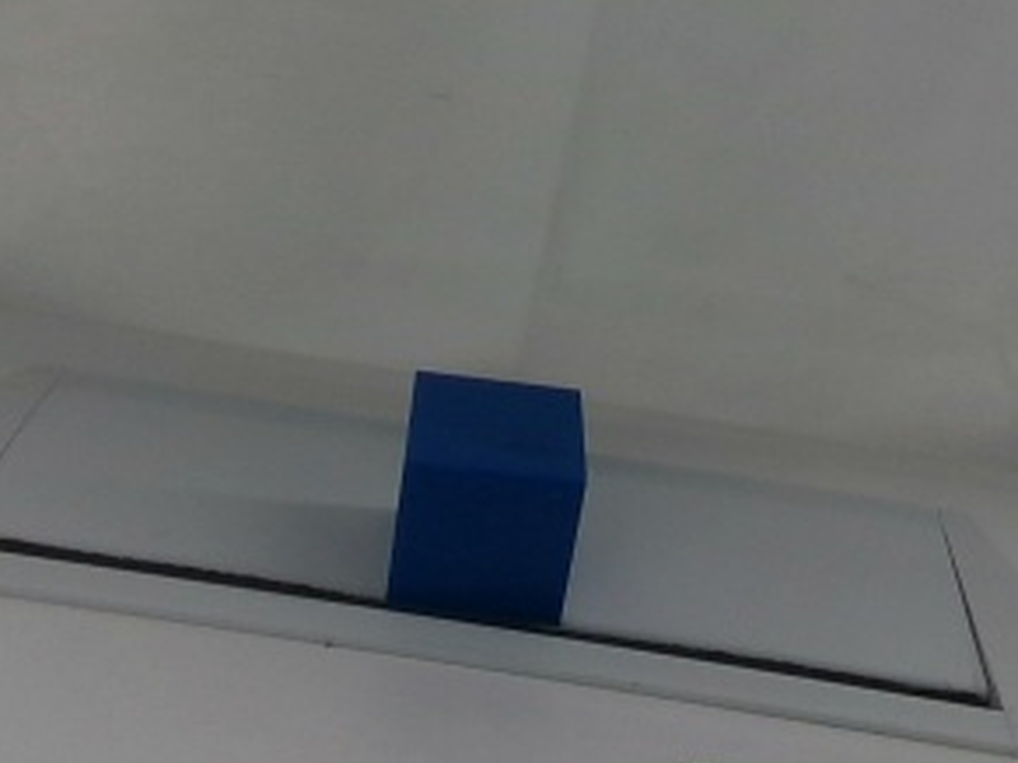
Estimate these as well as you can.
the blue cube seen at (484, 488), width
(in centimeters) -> 4.7 cm
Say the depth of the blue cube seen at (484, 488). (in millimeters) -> 406 mm
